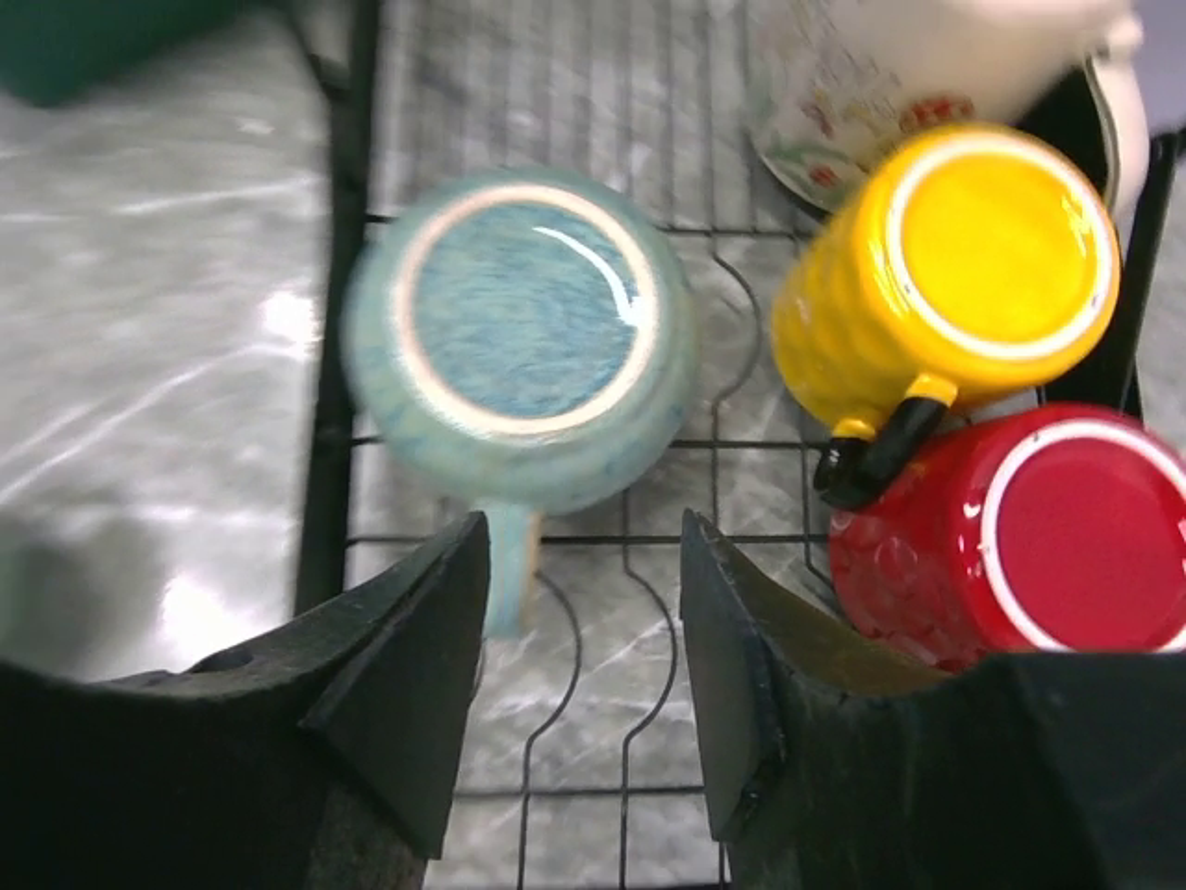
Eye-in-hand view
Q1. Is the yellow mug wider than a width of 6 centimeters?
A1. yes

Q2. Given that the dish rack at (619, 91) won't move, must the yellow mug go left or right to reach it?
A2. left

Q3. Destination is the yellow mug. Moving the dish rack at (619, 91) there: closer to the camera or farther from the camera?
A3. closer

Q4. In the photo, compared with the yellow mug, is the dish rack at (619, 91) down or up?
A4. up

